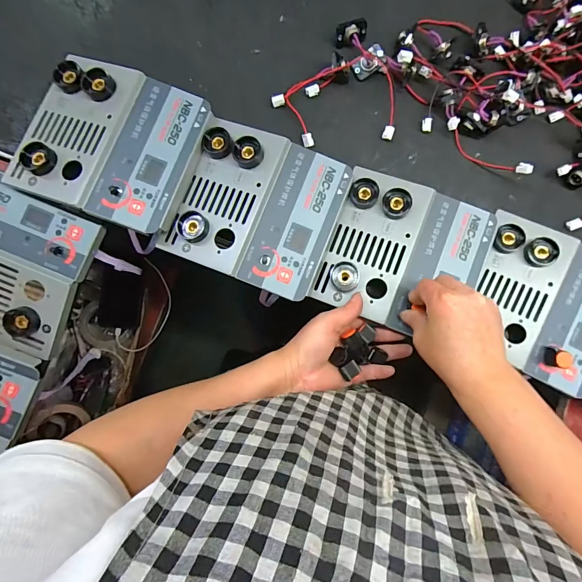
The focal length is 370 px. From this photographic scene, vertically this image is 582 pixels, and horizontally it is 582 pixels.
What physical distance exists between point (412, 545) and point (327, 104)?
16.75 inches

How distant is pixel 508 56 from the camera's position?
432 mm

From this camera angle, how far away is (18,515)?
18.7 cm

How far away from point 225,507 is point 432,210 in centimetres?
33.9

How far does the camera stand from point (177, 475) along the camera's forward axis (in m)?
0.187

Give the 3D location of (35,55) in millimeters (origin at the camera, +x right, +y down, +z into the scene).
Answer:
(-286, -266, 418)

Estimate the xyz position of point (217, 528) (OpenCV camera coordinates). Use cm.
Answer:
(-3.1, 10.1, 16.1)

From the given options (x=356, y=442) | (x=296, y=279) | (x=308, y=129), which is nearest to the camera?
(x=356, y=442)

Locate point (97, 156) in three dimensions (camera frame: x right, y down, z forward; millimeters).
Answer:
(-193, -135, 372)

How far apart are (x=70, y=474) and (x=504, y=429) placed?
0.942ft

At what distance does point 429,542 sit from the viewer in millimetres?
175

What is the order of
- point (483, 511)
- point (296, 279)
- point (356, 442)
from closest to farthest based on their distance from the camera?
point (483, 511)
point (356, 442)
point (296, 279)

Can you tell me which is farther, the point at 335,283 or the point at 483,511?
the point at 335,283

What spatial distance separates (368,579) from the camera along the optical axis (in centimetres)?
15.7

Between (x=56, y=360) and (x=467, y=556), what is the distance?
774 mm

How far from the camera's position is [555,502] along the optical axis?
0.775 feet

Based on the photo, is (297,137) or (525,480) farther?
(297,137)

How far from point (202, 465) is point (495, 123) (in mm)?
452

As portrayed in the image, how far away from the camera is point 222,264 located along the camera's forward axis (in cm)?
37.3

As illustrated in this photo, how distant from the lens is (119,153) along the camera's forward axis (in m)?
0.375

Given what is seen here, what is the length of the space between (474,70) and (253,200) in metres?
0.307

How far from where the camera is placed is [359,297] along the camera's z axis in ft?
1.230

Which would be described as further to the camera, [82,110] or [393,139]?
[393,139]
